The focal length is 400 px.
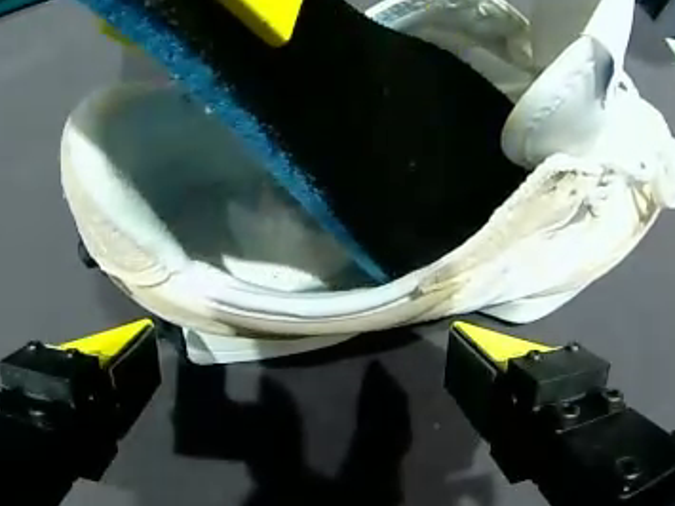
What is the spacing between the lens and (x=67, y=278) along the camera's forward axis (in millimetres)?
172

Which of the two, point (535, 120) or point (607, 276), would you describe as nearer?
point (535, 120)

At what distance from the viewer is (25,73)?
203mm

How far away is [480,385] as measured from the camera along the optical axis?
97mm

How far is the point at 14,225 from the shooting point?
0.175 m

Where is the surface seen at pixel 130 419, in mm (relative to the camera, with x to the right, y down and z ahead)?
(-53, 46, 90)

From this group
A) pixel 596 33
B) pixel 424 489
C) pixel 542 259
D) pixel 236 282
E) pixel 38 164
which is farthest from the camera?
pixel 38 164

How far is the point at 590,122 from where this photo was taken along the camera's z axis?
76 mm

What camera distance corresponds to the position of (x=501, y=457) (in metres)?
0.083

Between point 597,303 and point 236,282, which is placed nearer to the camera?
point 236,282

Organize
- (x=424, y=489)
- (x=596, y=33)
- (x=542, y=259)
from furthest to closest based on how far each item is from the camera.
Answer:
(x=424, y=489) → (x=542, y=259) → (x=596, y=33)

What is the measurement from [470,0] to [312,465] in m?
0.186

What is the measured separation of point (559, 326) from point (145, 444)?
0.210 meters

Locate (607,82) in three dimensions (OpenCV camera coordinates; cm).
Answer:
(5.7, -3.3, 6.5)

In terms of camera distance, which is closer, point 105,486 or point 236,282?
point 236,282

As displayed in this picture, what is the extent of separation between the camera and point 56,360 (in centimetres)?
6.6

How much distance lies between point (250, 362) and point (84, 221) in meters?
0.114

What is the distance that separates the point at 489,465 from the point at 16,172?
305mm

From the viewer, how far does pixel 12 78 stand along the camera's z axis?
0.661ft

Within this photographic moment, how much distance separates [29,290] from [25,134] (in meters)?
0.104

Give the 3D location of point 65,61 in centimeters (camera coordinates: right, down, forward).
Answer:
(-19.0, -12.4, 20.8)

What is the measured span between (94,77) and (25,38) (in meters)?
0.103

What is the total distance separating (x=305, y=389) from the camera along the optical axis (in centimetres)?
17.2
